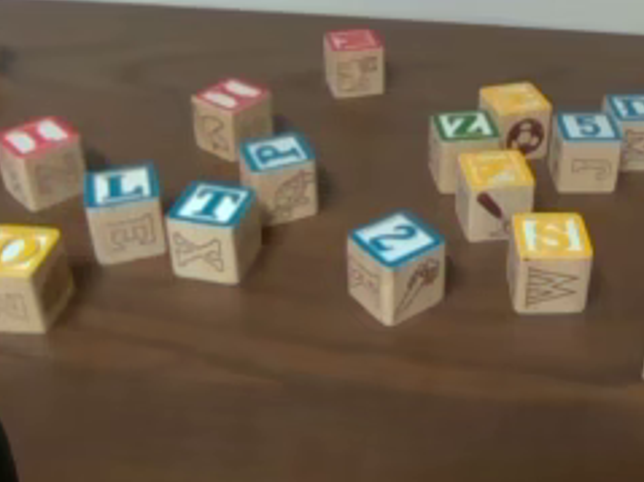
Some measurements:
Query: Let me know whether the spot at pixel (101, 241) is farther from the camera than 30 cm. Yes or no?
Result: Yes.
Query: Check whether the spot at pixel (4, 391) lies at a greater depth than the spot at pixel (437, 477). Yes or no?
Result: Yes.
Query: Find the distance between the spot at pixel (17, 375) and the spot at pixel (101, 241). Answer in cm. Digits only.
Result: 6.7
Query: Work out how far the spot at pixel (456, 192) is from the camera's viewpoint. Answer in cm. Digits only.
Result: 40.4
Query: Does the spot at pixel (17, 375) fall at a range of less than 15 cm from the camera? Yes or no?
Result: No.
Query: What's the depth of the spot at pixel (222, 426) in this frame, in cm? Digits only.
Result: 32.2
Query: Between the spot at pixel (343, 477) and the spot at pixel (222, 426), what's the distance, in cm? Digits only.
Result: 4.9
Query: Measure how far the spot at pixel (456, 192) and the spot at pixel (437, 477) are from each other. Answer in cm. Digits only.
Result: 15.0
